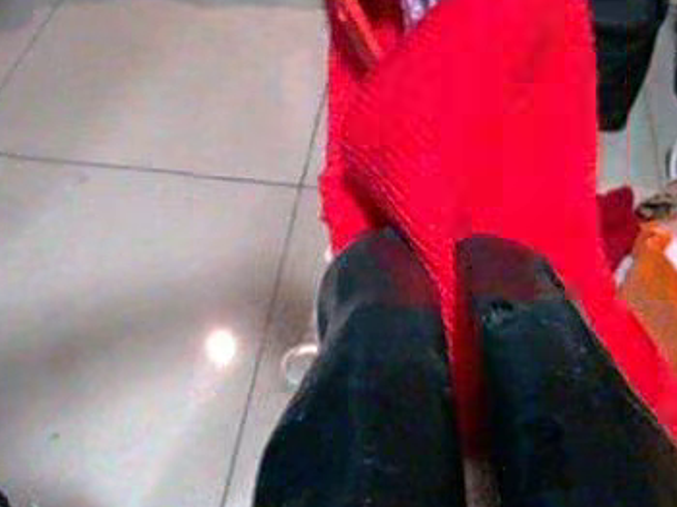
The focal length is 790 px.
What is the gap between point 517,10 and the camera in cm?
12.5

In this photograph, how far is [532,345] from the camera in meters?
0.07

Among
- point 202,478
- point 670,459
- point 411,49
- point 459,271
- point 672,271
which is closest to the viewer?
point 670,459

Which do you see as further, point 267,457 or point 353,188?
point 353,188

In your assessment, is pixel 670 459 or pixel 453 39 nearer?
pixel 670 459

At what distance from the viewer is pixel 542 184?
0.13 metres

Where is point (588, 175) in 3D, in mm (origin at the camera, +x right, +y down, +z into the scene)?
(47, -15, 141)

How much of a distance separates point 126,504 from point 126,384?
0.15 meters

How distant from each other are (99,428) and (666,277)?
68.9 centimetres

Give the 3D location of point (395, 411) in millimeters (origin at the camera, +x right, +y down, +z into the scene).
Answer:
(5, 13, 63)

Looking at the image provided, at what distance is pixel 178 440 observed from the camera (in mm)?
975

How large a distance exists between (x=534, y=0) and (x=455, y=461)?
93 mm

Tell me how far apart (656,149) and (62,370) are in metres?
0.93

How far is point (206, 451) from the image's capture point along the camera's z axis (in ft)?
3.16

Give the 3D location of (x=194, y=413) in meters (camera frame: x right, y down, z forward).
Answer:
(-0.178, 0.197, 0.993)

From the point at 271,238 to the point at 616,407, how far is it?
109.4cm

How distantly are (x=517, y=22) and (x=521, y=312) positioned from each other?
0.07m

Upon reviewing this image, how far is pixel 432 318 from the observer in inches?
2.91

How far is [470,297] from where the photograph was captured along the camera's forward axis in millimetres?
77

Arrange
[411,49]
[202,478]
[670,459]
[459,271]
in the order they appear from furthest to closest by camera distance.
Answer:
[202,478]
[411,49]
[459,271]
[670,459]

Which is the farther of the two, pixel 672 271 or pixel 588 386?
pixel 672 271

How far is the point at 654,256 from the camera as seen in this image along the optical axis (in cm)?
77.1

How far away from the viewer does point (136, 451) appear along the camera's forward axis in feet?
3.19
